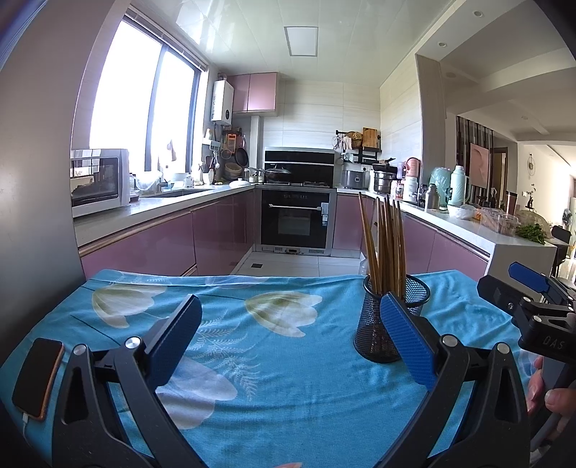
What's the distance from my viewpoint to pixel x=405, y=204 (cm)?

129.5cm.

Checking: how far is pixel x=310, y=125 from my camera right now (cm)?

273.3cm.

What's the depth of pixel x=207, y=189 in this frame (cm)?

183.2cm.

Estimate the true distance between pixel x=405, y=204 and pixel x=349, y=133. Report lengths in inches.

69.6in.

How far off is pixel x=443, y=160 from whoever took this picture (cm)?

153.6cm.

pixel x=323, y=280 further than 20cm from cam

Yes.

